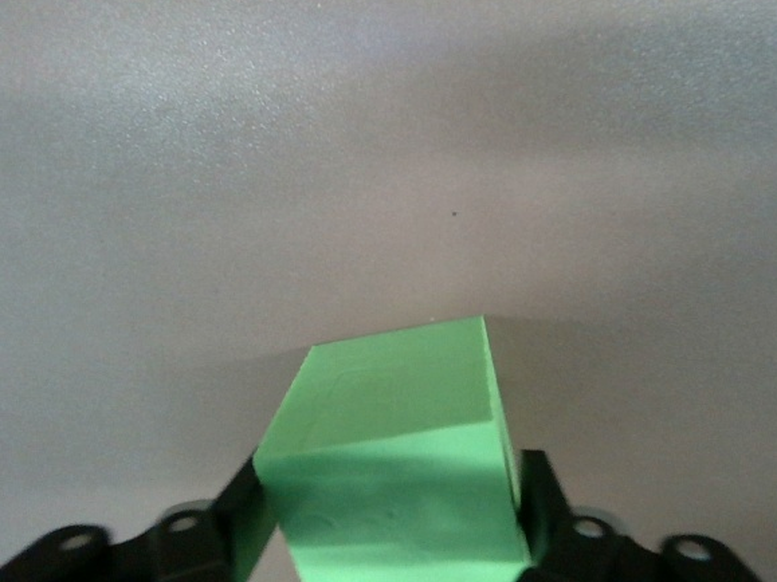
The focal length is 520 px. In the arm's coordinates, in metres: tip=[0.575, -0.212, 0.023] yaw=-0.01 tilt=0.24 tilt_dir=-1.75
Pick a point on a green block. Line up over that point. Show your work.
Green block: at (383, 461)
Spot straight below the gripper: (400, 483)
Gap right in the image ≈ 0.001 m
Gap up in the image ≈ 0.033 m
Image right, in the arm's axes = (cos(yaw), sin(yaw)) = (cos(-0.01), sin(-0.01)) = (1.000, -0.010)
Image up, in the arm's axes = (-sin(yaw), cos(yaw)) = (0.010, 1.000)
Move = gap right × image right + gap up × image up = 0.001 × (1.000, -0.010) + 0.033 × (0.010, 1.000) = (0.001, 0.033) m
New position = tip + move = (0.575, -0.212) + (0.001, 0.033) = (0.576, -0.179) m
Distance to move = √(0.001² + 0.033²) = 0.033 m
Lined up already (within 0.02 m)? 0.033 ≥ 0.02, so no
